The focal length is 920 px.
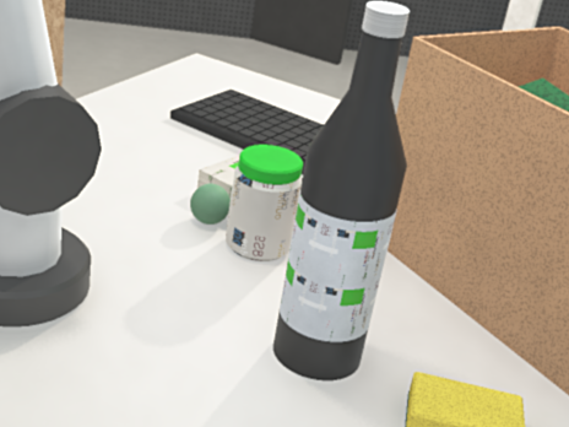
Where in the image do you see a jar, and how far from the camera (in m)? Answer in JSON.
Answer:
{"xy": [264, 203], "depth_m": 0.875}

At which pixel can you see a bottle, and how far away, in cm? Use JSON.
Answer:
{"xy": [345, 212], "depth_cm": 68.7}

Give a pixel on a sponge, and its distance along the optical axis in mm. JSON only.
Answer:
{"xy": [465, 417], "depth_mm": 707}

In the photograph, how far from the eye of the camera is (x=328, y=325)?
73.4 cm

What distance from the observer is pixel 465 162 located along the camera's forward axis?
0.858 metres

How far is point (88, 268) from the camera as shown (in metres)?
0.797

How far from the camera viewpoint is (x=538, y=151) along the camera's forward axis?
78.5 centimetres

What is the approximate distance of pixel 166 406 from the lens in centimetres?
70.0

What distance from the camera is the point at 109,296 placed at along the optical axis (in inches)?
32.24

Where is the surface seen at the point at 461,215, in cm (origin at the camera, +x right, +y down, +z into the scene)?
(16.4, 0.2, 87.1)

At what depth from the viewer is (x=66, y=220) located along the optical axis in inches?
36.47

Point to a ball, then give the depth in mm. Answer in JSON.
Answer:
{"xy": [210, 204], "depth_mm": 936}

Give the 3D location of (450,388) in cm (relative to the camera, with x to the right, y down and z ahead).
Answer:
(13.1, 13.8, 73.7)

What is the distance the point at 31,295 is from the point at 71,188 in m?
0.096

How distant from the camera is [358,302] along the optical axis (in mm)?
730
